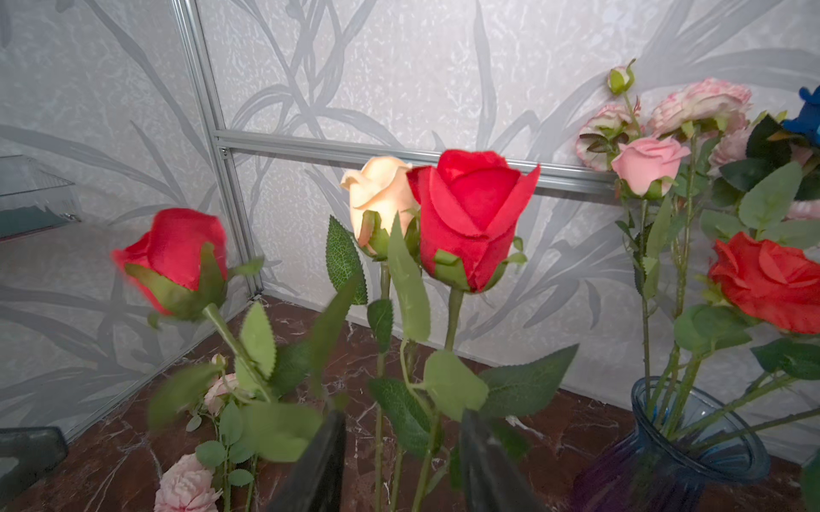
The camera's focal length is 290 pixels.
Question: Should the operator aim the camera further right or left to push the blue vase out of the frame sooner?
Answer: left

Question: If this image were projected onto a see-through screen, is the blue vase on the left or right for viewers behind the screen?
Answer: left

